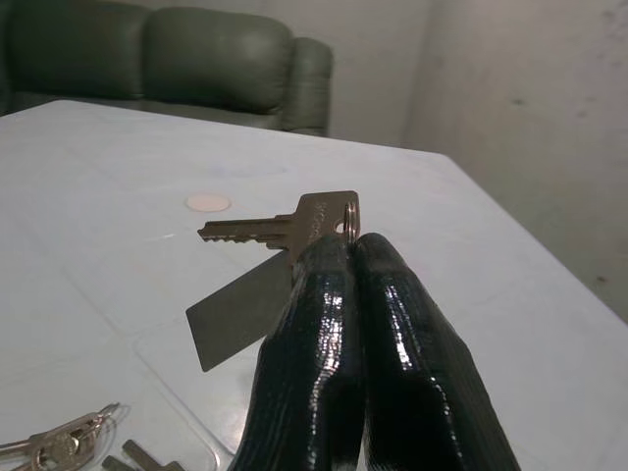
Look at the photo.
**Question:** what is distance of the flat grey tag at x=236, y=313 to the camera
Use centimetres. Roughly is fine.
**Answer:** The flat grey tag at x=236, y=313 sits about 15cm away.

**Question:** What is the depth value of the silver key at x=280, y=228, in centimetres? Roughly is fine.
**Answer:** That's 14cm.

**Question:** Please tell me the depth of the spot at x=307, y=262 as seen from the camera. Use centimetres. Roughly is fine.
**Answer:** Roughly 8cm from the viewpoint.

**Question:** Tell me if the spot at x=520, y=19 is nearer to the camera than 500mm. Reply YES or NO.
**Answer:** NO.

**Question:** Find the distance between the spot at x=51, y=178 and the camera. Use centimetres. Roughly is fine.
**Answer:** Roughly 43cm.

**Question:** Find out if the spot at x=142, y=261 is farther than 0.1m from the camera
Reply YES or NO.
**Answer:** YES.

